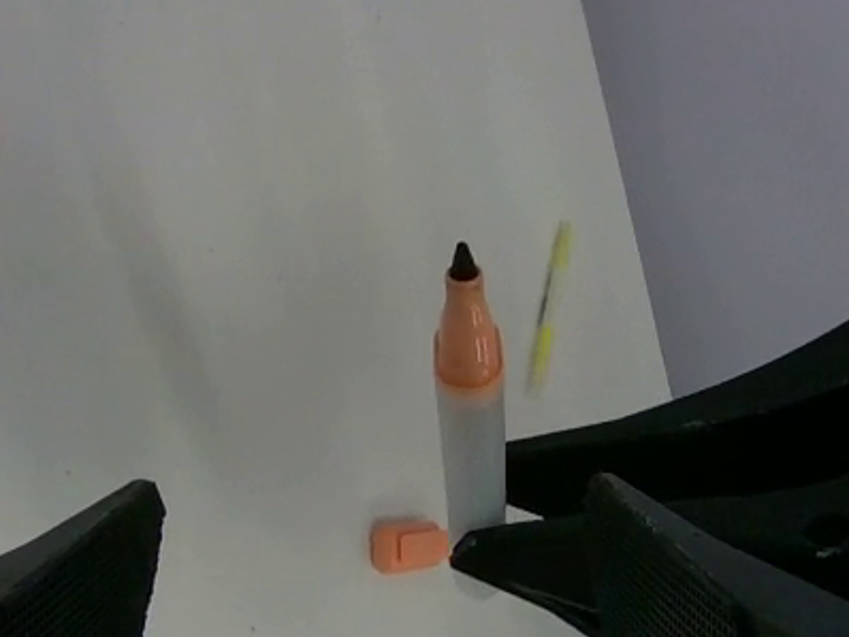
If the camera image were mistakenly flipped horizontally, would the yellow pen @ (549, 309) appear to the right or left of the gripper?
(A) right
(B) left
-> (B)
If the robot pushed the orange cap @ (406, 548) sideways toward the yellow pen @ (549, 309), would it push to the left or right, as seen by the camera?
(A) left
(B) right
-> (B)
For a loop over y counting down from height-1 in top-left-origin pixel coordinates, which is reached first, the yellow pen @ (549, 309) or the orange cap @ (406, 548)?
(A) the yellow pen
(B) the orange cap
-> (B)
